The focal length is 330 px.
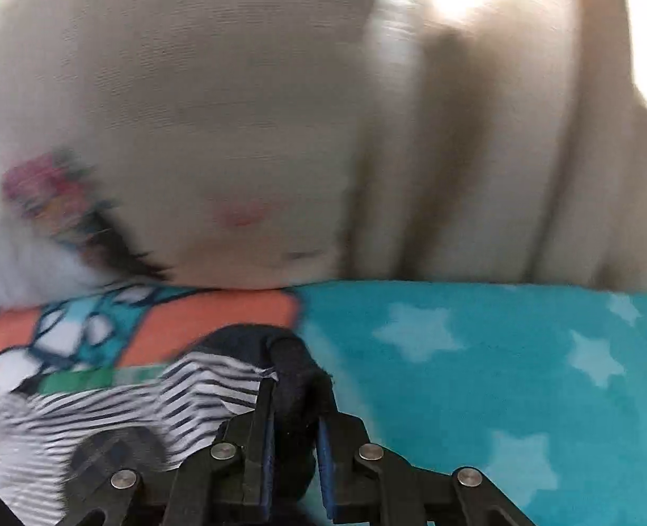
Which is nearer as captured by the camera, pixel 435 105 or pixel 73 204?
pixel 73 204

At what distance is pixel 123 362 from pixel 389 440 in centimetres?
19.9

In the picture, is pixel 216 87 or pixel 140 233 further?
pixel 140 233

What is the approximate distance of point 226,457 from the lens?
6.8 cm

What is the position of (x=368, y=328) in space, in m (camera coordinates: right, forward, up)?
(0.031, 0.214, -0.044)

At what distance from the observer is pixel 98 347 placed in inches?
8.53

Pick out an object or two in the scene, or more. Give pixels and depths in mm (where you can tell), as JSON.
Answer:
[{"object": "striped leg", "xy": [97, 415], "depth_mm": 156}, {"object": "pants", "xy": [292, 378]}]

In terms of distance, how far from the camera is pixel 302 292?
0.241 meters

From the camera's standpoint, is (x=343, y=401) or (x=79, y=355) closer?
(x=343, y=401)

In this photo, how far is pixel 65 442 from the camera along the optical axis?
141mm

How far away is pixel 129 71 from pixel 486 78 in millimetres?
186

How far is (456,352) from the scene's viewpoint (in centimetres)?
19.5

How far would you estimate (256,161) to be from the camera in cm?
15.1

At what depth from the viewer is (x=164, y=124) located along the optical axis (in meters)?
0.122

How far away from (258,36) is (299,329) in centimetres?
17.7

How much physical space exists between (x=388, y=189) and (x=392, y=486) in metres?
0.187

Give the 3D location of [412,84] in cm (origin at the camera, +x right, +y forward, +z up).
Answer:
(5.3, 16.4, 10.4)

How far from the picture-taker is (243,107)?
0.410ft
